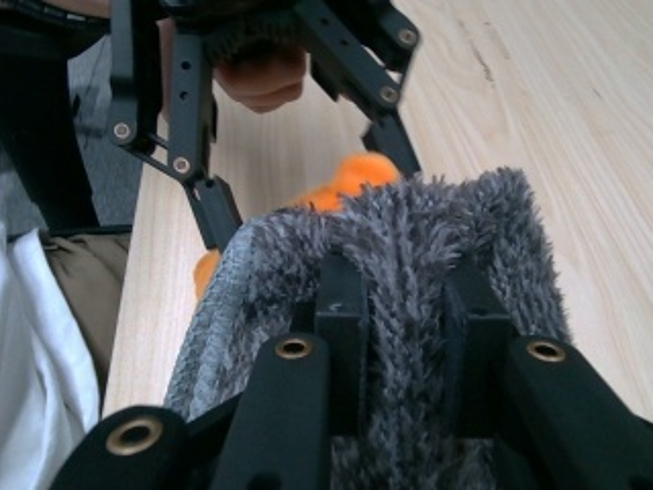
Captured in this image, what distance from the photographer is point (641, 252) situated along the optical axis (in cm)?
25.7

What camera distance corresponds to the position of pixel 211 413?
0.07 m

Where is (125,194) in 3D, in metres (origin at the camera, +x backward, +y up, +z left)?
(-1.158, 0.128, 0.512)

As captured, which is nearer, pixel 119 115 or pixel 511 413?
pixel 511 413

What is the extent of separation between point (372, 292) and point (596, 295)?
216mm

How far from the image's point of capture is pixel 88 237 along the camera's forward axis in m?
0.39

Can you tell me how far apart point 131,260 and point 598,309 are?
0.27 metres

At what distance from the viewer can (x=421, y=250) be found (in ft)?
0.28

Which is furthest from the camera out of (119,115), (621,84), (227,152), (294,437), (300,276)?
(621,84)

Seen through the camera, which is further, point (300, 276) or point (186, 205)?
point (186, 205)

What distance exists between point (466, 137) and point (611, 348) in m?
0.17

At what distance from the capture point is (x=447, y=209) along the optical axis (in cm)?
8.9

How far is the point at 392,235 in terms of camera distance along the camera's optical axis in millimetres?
85

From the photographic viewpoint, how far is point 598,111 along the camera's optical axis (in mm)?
331

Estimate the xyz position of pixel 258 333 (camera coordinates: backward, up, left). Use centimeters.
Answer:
(-8.9, -1.8, 1.3)

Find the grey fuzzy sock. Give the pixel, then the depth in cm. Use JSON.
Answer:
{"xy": [407, 254], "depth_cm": 8.3}

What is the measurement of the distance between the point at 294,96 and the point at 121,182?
1.10 meters

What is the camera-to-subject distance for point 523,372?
2.43 inches
